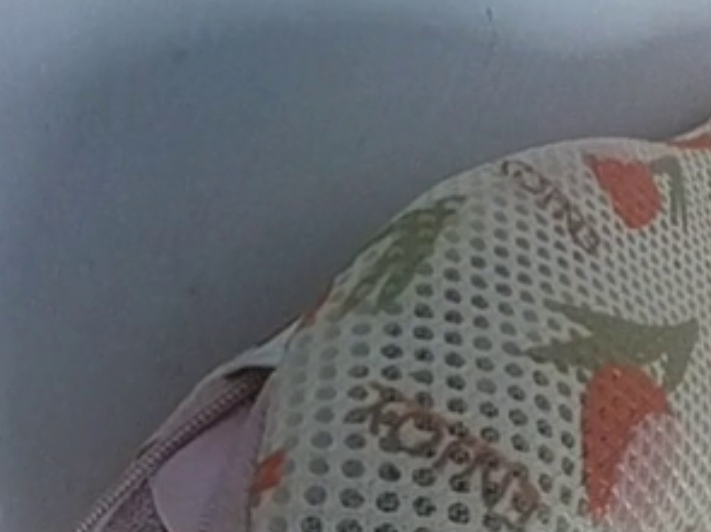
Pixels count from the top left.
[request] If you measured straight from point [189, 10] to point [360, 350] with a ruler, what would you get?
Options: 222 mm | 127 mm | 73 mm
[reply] 73 mm
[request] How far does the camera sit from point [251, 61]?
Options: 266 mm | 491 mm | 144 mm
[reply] 144 mm
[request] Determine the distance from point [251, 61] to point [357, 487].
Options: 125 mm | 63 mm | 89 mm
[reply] 89 mm
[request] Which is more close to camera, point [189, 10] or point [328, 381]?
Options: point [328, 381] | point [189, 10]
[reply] point [328, 381]
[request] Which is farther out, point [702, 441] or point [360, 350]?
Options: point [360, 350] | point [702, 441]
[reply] point [702, 441]
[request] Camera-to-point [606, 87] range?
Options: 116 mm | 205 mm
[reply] 205 mm
